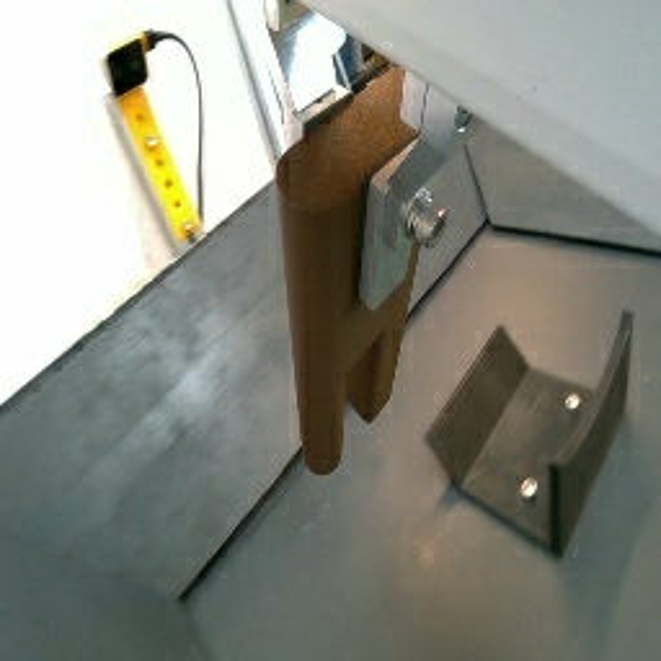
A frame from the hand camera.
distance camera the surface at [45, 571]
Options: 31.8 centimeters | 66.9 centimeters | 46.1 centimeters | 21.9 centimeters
31.8 centimeters
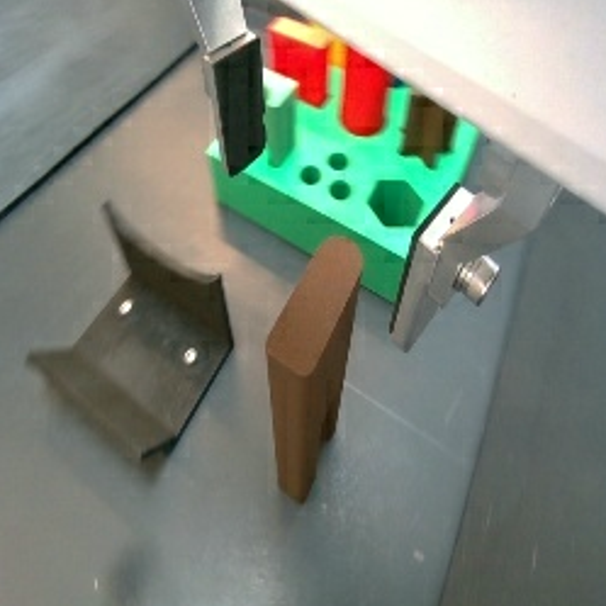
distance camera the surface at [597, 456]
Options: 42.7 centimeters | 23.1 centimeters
23.1 centimeters
